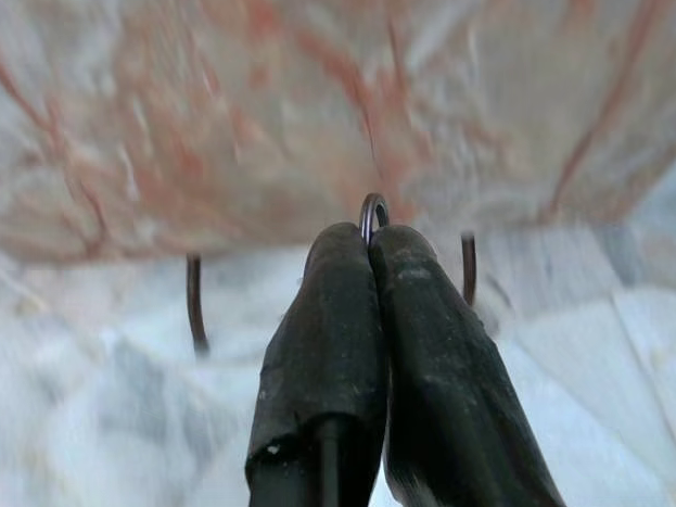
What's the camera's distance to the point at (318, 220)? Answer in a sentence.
It's roughly 57.3 cm from the lens.
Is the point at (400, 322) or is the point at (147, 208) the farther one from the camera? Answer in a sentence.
I think the point at (147, 208).
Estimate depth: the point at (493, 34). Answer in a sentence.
It's about 38.4 cm away.
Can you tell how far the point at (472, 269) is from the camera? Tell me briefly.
Maybe 74.2 cm.
